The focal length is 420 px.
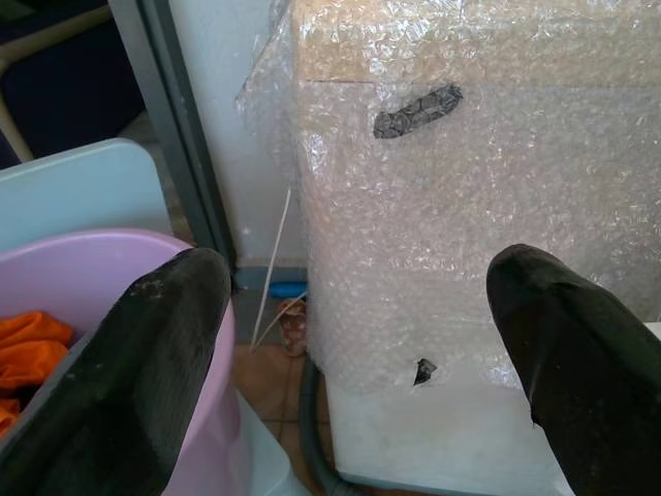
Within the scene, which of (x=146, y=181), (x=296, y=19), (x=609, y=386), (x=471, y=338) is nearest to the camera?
(x=609, y=386)

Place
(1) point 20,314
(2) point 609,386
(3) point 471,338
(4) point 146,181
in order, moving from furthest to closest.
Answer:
1. (4) point 146,181
2. (1) point 20,314
3. (3) point 471,338
4. (2) point 609,386

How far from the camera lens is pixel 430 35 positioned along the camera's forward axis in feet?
0.746

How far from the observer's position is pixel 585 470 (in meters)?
0.067

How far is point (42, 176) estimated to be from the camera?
45.0cm

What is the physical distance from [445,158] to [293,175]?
0.387 ft

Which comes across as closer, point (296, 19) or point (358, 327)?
point (296, 19)

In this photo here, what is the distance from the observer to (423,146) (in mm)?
259

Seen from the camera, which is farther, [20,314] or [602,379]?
[20,314]

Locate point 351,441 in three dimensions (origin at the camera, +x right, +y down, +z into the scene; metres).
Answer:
(0.032, 0.295, 0.627)

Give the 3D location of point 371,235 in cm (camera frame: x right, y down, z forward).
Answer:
(3.0, -0.9, 30.2)

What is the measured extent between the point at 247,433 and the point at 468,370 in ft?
1.078

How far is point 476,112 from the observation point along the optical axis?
0.797 ft

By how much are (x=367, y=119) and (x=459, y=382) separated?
264mm

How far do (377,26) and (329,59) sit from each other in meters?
0.033

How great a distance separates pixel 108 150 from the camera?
1.564 feet

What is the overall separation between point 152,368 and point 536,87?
9.66 inches

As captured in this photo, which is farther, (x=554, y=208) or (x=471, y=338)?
(x=471, y=338)

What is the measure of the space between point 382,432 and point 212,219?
60.6 cm

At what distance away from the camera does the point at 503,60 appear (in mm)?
227

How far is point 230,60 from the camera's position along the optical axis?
2.580 ft

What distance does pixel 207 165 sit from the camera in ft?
2.954

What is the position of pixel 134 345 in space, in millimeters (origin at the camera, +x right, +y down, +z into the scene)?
(-29, 15, 61)
